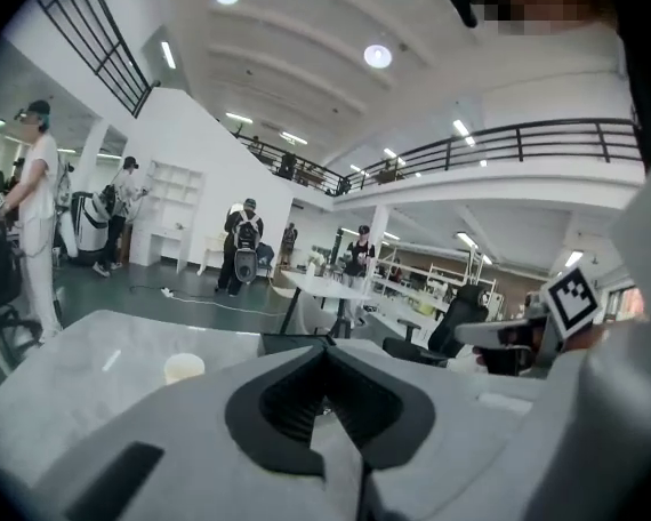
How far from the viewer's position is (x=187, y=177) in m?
2.59

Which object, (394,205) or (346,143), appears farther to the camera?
(346,143)

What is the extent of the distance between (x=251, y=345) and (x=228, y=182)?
11.660 feet

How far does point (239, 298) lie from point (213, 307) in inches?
21.71

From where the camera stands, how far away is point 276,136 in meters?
7.05

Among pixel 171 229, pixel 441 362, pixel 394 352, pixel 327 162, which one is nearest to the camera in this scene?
pixel 441 362

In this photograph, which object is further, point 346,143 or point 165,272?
point 346,143

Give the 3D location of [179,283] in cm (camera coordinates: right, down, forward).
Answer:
(-229.3, 36.7, 222.5)

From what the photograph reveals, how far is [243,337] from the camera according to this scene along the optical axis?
0.56 metres

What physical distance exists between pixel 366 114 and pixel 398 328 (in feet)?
22.99

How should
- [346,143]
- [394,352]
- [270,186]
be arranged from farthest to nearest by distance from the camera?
[346,143] > [270,186] > [394,352]

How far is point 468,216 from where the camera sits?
9.788 feet

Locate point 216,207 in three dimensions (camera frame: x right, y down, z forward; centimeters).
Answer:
(-217.8, -106.8, 303.2)

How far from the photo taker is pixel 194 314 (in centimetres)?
169.7

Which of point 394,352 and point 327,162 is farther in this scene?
point 327,162

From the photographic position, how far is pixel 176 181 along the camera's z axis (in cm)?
251.1

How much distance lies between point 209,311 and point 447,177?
13.004 feet

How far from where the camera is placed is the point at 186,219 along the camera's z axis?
2754 mm

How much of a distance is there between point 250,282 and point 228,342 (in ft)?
10.32

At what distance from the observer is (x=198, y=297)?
6.883 feet

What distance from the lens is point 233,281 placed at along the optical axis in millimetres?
2608

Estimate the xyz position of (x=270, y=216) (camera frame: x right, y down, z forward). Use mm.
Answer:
(-1211, -967, 3614)

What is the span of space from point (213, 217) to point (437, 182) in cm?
418.1
